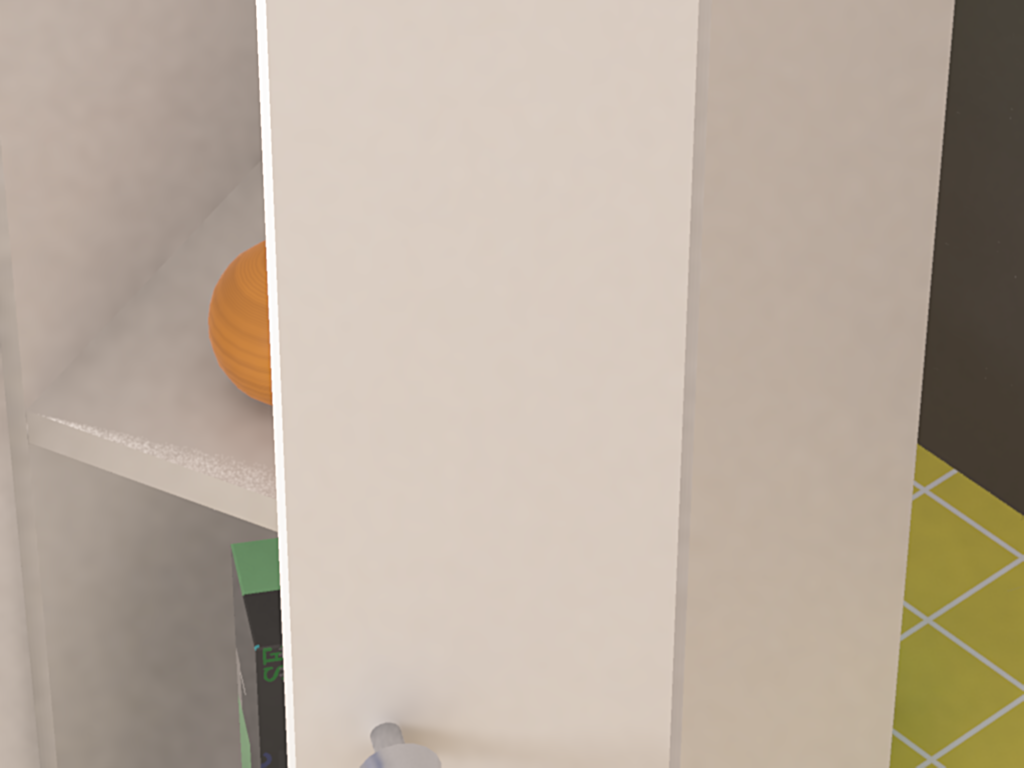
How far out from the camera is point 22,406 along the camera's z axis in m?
1.460

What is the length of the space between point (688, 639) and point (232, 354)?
18.6cm

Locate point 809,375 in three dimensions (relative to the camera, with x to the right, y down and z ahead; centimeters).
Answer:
(9.7, -0.3, 140.6)

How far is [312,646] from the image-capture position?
52.04 inches

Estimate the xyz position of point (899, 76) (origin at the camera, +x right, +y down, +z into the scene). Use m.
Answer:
(0.126, -0.100, 1.395)

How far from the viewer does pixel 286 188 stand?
120.7 centimetres

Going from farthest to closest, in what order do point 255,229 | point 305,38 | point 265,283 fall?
point 255,229 → point 265,283 → point 305,38

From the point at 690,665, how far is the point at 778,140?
18.5 centimetres

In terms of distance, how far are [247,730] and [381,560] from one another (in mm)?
289

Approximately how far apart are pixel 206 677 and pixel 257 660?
0.530ft

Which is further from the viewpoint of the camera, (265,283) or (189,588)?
(189,588)

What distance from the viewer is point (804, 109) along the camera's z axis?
131.7 centimetres

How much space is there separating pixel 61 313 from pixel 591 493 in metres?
0.242

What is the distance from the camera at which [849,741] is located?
159.0 cm

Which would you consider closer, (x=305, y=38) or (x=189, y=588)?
(x=305, y=38)

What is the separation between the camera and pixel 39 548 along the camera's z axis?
150.3 cm

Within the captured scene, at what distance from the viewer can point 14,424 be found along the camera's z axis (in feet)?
4.817

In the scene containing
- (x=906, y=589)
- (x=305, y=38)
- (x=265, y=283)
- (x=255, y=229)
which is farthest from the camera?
(x=906, y=589)

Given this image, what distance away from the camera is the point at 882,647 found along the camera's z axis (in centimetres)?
159.2

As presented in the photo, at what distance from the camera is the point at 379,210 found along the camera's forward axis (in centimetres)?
122.0

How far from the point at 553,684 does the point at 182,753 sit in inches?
13.66

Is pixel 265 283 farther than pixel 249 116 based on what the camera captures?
No

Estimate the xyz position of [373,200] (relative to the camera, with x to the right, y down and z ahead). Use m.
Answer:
(-0.039, -0.052, 1.217)
